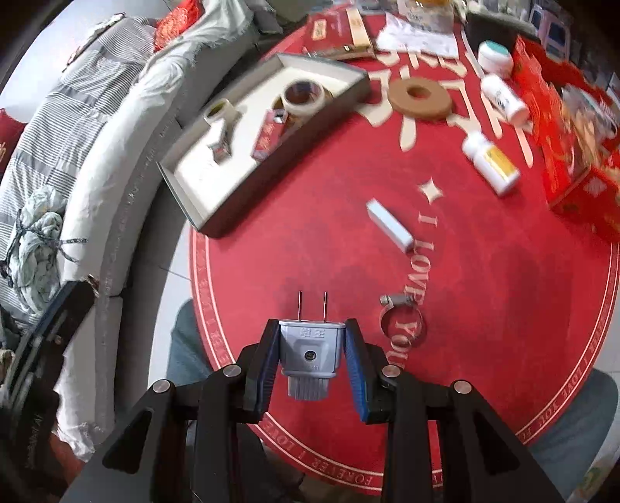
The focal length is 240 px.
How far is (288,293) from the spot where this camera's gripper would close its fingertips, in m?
0.102

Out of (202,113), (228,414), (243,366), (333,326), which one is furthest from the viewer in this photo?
(202,113)

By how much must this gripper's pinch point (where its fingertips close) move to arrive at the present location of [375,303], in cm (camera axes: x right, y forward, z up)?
(5.4, 7.3, 0.3)

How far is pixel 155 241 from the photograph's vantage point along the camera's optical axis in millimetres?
934

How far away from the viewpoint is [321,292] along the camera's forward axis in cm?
21.8

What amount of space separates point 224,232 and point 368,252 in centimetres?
16.7

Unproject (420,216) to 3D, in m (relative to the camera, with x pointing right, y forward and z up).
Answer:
(0.101, 0.205, 0.045)

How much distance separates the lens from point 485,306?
170 millimetres

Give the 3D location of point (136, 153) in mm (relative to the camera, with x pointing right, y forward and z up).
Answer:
(-653, 640, 415)

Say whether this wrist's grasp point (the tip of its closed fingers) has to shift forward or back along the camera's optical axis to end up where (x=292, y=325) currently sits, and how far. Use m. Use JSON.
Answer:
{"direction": "back", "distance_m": 0.021}

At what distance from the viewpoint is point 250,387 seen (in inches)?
2.77

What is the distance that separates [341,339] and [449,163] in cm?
21.6

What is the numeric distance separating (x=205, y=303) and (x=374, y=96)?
1.111 feet

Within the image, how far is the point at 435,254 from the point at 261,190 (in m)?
0.198

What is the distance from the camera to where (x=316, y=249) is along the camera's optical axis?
229 millimetres

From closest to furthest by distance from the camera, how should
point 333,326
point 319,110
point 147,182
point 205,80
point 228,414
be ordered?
point 228,414, point 333,326, point 319,110, point 147,182, point 205,80

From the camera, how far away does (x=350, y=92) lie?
0.761 ft

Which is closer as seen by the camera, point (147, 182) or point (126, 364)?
point (147, 182)

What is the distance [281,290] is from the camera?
0.230 metres

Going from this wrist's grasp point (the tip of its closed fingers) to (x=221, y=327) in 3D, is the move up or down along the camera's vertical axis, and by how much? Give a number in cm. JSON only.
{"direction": "down", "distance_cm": 3.2}

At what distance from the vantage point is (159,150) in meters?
0.735

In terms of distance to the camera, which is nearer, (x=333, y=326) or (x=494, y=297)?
(x=333, y=326)

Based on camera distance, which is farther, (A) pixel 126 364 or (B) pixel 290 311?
(A) pixel 126 364

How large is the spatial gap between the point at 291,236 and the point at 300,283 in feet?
0.159

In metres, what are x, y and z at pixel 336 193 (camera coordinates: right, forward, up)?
(0.025, 0.235, 0.073)

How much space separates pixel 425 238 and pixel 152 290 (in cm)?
107.4

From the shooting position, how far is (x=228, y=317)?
0.243 meters
